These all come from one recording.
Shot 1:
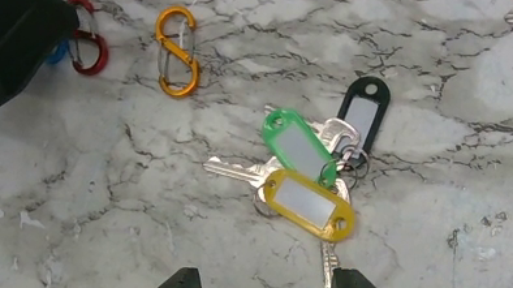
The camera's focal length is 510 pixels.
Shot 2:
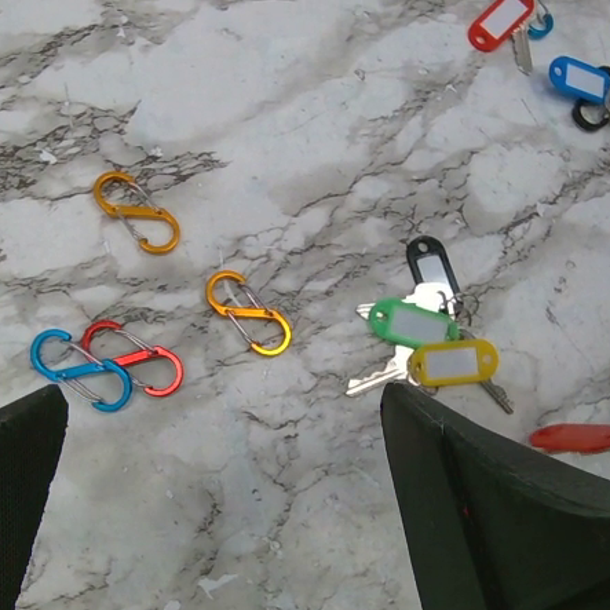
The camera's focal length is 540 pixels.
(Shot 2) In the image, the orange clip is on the left.
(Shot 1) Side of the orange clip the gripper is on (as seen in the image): right
